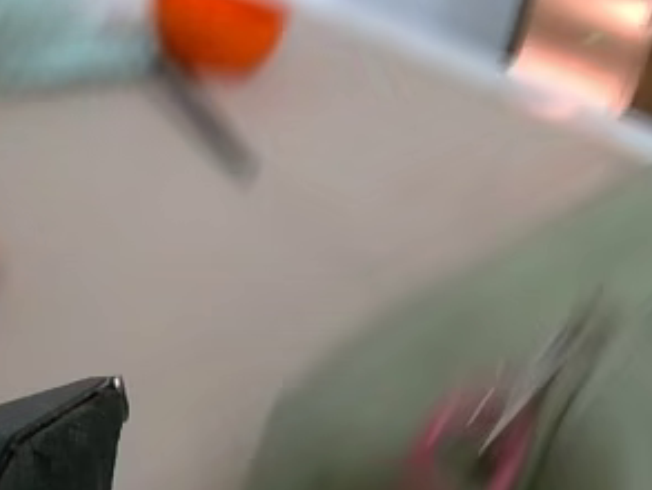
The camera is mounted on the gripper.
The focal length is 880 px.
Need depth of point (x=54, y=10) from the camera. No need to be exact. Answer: Looks like 0.62 m.
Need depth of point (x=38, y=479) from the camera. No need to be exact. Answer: Looks like 0.08 m.
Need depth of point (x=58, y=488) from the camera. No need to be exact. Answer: Looks like 0.08 m.
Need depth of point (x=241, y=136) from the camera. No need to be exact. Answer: Looks like 0.59 m.
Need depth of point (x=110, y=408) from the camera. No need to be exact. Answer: Looks like 0.10 m.
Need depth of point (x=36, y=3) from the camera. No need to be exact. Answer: Looks like 0.61 m.
